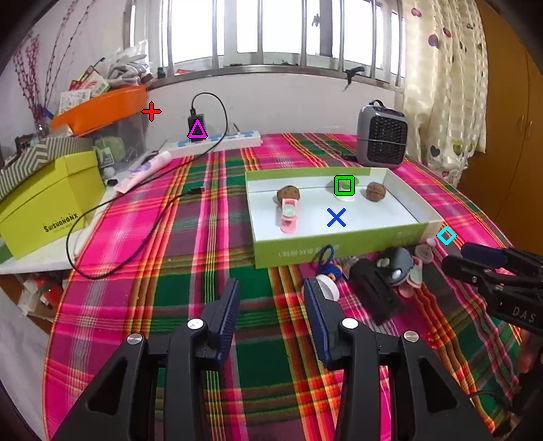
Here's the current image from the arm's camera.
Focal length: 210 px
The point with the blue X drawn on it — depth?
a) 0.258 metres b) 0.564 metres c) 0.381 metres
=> a
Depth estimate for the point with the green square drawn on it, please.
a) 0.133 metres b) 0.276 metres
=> b
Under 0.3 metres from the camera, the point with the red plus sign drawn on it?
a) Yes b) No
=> b
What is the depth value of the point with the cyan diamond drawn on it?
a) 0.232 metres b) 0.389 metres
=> a
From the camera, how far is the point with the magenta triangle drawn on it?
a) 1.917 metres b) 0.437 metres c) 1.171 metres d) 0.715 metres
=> b
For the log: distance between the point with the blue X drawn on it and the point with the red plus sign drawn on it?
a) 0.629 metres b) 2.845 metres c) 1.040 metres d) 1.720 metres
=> a
